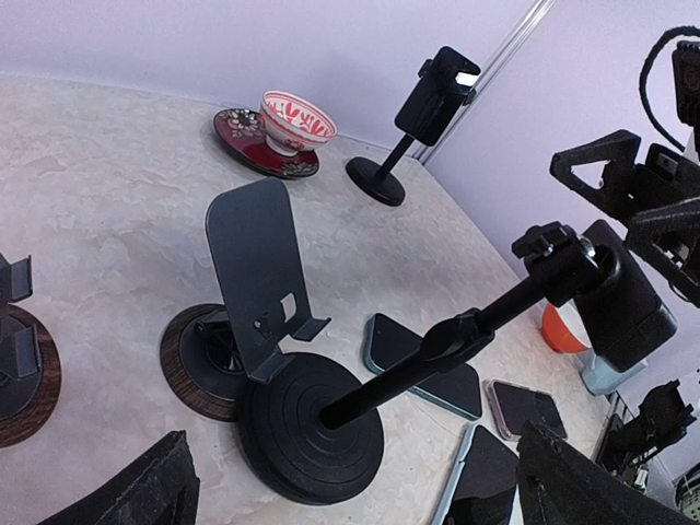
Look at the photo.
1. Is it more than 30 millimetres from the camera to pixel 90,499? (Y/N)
Y
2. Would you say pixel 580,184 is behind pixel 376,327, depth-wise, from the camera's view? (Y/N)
N
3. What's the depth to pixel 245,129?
roughly 507 millimetres
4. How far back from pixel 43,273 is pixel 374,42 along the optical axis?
roughly 413 millimetres
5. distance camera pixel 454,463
roughly 306 millimetres
